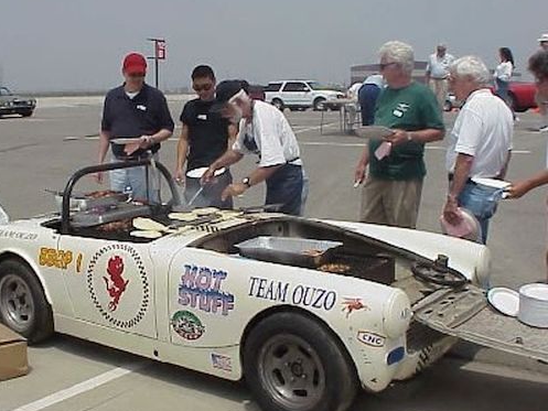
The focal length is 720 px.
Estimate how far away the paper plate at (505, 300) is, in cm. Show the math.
Edges: (487, 299), (519, 299)
Real size: about 15.5 cm
Size in the image = 519 - 487 = 32 px
Distance from the camera = focal length * real size / size in the image = 720 * 15.5 / 32 = 348.8 cm
